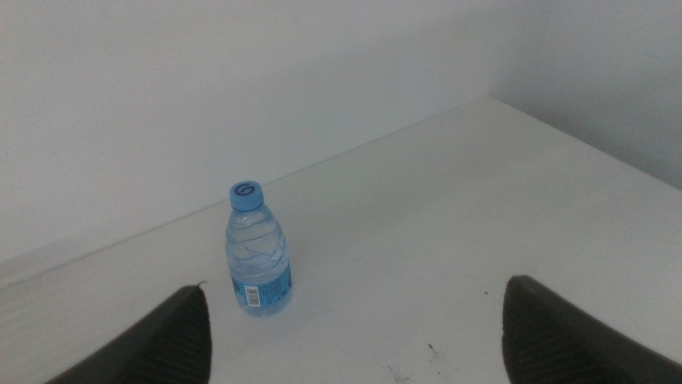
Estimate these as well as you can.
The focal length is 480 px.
The bottle is approximately 6 cm in width.
